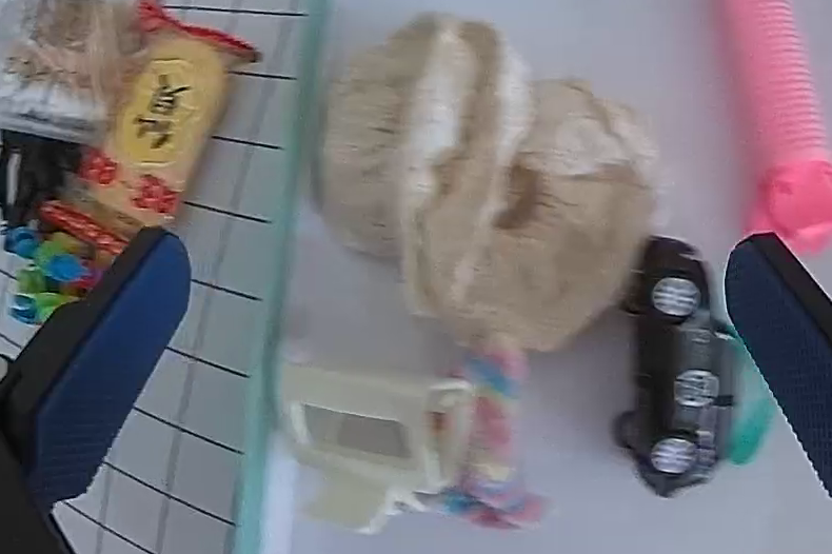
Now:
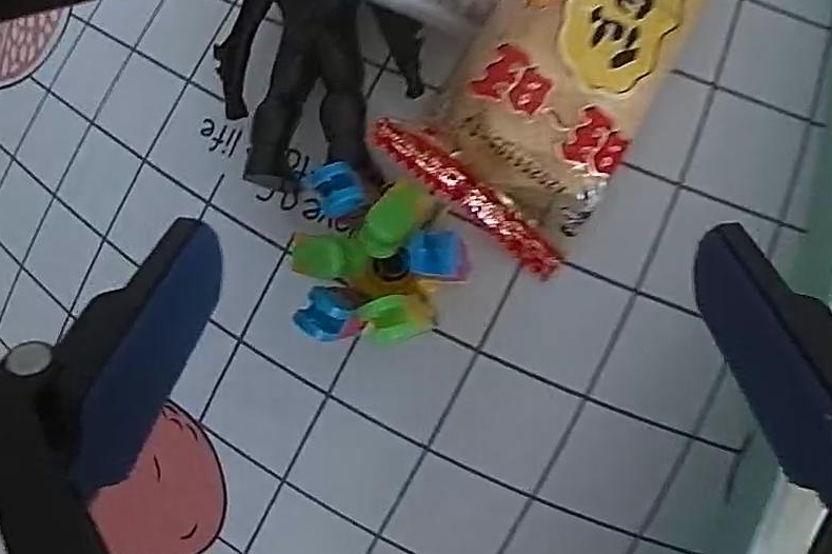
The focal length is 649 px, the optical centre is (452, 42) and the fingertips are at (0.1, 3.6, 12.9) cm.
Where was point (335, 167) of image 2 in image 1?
[20, 231]
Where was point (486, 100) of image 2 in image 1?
[86, 181]
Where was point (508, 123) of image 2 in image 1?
[99, 192]
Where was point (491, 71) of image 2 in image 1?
[86, 164]
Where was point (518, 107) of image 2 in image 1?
[102, 182]
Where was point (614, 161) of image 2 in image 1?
[171, 204]
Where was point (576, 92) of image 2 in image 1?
[135, 167]
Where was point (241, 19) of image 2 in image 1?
out of view
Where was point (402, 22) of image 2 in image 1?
[67, 144]
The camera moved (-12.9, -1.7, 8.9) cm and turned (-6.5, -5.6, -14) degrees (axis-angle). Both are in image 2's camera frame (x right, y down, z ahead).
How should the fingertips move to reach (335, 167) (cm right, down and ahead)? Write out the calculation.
Same point in image 1: (20, 231)
Lens distortion: too large to triangulate
Depth by eye: about 12.9 cm
Right of the camera = (x - centre x) * depth / focal length = (335 - 452) * 12.9 / 649 = -2.3 cm
Down from the camera = (y - centre y) * depth / focal length = (167 - 42) * 12.9 / 649 = 2.5 cm
Offset = (right, down, depth) - fingertips = (-2.3, 2.5, 12.9) - (0.1, 3.6, 12.9) = (-2.4, -1.1, 0.0) cm
Between the fingers? maybe
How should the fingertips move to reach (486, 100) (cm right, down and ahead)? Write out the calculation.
Same point in image 1: (86, 181)
Lens distortion: too large to triangulate
Depth by eye: about 13.8 cm
Right of the camera = (x - centre x) * depth / focal length = (486 - 452) * 13.8 / 649 = 0.7 cm
Down from the camera = (y - centre y) * depth / focal length = (100 - 42) * 13.8 / 649 = 1.2 cm
Offset = (right, down, depth) - fingertips = (0.7, 1.2, 13.8) - (0.1, 3.6, 12.9) = (0.6, -2.4, 0.9) cm
Between the fingers? no
